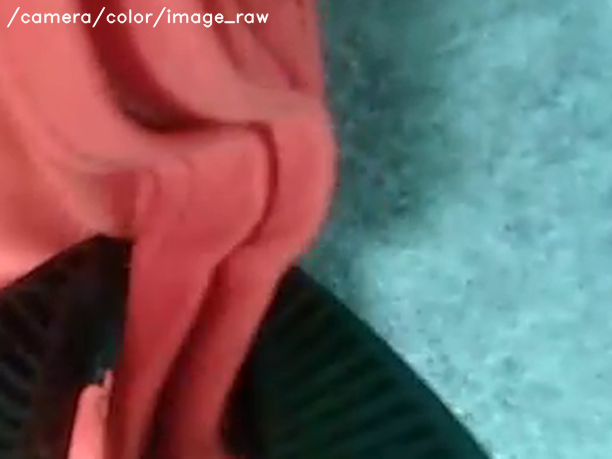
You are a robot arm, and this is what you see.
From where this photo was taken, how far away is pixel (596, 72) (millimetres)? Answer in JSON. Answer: {"value_mm": 112}
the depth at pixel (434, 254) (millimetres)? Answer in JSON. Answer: {"value_mm": 126}
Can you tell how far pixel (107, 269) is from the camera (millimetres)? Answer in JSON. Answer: {"value_mm": 117}
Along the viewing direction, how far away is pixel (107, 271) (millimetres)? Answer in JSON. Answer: {"value_mm": 117}
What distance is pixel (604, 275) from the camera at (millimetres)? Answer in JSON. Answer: {"value_mm": 128}
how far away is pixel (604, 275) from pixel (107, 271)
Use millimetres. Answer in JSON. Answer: {"value_mm": 63}
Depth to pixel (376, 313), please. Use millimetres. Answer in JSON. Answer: {"value_mm": 131}
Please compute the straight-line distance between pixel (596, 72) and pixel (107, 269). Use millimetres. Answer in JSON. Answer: {"value_mm": 62}
